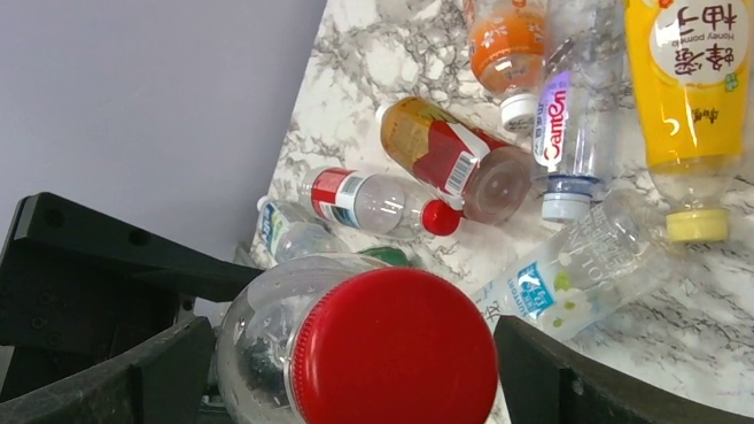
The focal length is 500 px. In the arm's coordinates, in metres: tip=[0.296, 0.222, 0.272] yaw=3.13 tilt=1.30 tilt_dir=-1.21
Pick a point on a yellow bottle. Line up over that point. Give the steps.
Yellow bottle: pixel (689, 17)
Going straight down, the gripper lands at: (350, 323)
Offset right in the image: about 0.049 m
Offset up in the image: about 0.173 m
Image right, in the arm's axes = (cos(yaw), sin(yaw)) = (cos(3.13), sin(3.13)) = (-1.000, 0.012)
Image up, in the arm's axes = (-sin(yaw), cos(yaw)) = (-0.012, -1.000)
Move = offset right * image right + offset up * image up = 0.049 * (-1.000, 0.012) + 0.173 * (-0.012, -1.000) = (-0.051, -0.172) m
Target = tip + move = (0.296, 0.222) + (-0.051, -0.172) = (0.245, 0.050) m
Distance to move = sqrt((-0.051)^2 + (-0.172)^2) = 0.179 m
Lined up to begin with (within 0.02 m)? 0.179 >= 0.02, so no
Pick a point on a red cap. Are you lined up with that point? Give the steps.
Red cap: pixel (395, 361)
Going straight down, the gripper lands at: (350, 323)
Offset right in the image: about 0.062 m
Offset up in the image: about -0.014 m
Image right, in the arm's axes = (cos(yaw), sin(yaw)) = (cos(3.13), sin(3.13)) = (-1.000, 0.012)
Image up, in the arm's axes = (-sin(yaw), cos(yaw)) = (-0.012, -1.000)
Move = offset right * image right + offset up * image up = 0.062 * (-1.000, 0.012) + (-0.014) * (-0.012, -1.000) = (-0.062, 0.015) m
Target = tip + move = (0.296, 0.222) + (-0.062, 0.015) = (0.234, 0.237) m
Distance to move = sqrt((-0.062)^2 + 0.015^2) = 0.064 m
Lined up (within 0.02 m)? 0.064 >= 0.02, so no
